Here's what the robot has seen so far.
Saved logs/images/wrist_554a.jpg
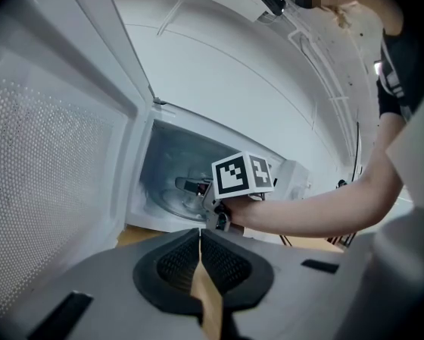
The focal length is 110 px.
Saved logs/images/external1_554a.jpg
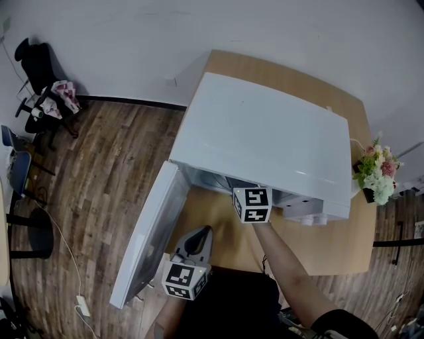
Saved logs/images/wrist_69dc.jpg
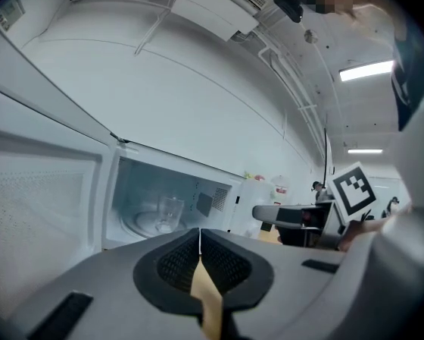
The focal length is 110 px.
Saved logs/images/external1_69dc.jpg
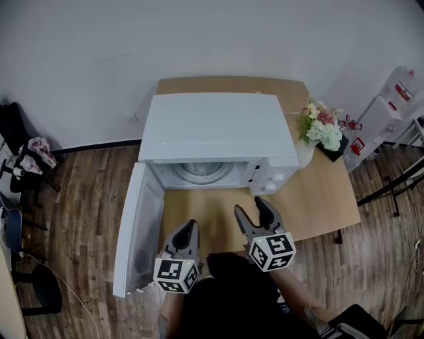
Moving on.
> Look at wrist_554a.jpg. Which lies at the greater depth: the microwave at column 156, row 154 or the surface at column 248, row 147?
I'd go with the microwave at column 156, row 154.
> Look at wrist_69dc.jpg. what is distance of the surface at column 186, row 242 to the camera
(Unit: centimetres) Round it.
The camera is 8 centimeters from the surface at column 186, row 242.
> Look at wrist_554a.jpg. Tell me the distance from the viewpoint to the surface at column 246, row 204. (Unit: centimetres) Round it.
That's 19 centimeters.
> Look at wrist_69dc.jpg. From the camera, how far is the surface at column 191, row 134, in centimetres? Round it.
Approximately 109 centimeters.
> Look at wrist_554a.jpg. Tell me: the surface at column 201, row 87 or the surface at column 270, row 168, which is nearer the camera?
The surface at column 270, row 168, it seems.
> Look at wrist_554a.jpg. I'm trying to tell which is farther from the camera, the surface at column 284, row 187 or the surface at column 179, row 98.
It's the surface at column 179, row 98.
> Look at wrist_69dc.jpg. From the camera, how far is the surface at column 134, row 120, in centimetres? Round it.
Roughly 80 centimeters.
